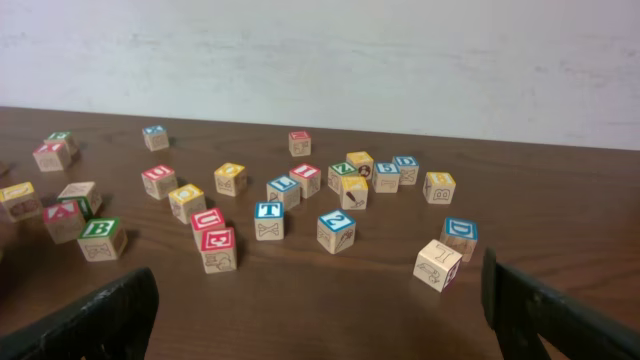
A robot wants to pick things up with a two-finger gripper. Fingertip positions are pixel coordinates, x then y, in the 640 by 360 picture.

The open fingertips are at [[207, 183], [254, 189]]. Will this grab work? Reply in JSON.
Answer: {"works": true}

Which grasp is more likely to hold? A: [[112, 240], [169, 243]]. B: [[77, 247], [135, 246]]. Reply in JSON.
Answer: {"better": "B", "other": "finger_hits_object"}

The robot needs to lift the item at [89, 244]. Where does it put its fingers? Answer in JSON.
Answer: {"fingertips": [[77, 251], [132, 247]]}

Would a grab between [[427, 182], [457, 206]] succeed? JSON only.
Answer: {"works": true}

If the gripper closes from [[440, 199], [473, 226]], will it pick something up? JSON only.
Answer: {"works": false, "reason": "finger_hits_object"}

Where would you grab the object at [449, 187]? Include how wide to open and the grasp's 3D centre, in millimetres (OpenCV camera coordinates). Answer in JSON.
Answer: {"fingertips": [[412, 195], [461, 193]], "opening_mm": 69, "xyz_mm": [158, 21, 426]}

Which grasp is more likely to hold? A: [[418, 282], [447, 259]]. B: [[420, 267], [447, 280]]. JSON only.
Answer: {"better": "A", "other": "too_narrow"}

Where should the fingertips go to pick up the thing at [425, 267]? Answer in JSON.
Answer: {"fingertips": [[404, 259], [467, 284]]}

